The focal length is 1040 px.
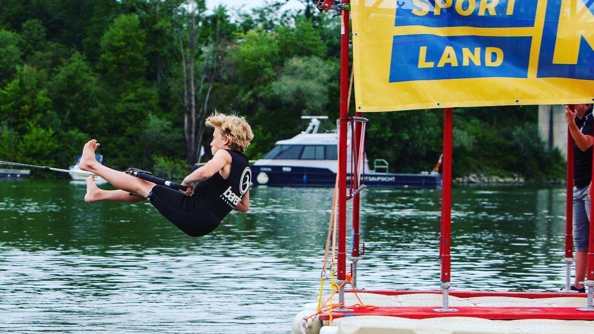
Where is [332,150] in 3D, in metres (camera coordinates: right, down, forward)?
(1.94, -0.88, 56.71)

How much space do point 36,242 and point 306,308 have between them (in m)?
13.6

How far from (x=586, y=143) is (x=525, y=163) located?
66306mm

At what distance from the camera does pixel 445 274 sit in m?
8.92

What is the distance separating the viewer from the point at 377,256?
66.3ft

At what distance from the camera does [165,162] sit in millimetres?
68089

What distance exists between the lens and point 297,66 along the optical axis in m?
72.4

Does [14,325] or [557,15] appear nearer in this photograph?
[557,15]

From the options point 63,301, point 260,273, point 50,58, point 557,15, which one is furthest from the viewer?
point 50,58

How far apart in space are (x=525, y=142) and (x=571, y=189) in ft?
215

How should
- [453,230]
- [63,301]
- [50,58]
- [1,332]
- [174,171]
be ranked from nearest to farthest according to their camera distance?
[1,332]
[63,301]
[453,230]
[174,171]
[50,58]

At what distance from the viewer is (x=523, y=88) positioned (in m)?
9.02

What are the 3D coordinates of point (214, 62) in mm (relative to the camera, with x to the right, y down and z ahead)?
(-5944, -7572, 75576)

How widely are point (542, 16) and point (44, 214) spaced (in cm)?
2437

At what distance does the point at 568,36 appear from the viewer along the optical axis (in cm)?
901

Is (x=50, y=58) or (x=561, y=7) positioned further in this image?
(x=50, y=58)

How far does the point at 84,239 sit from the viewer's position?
2333 cm

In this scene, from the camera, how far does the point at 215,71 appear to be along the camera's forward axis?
76.0m

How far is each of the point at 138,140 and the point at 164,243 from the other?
49416 mm

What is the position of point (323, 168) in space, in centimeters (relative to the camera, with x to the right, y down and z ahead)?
(142, 8, 5600)

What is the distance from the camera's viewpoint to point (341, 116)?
9.12 metres

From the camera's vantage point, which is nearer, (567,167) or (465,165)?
(567,167)

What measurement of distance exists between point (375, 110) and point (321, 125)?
195 ft
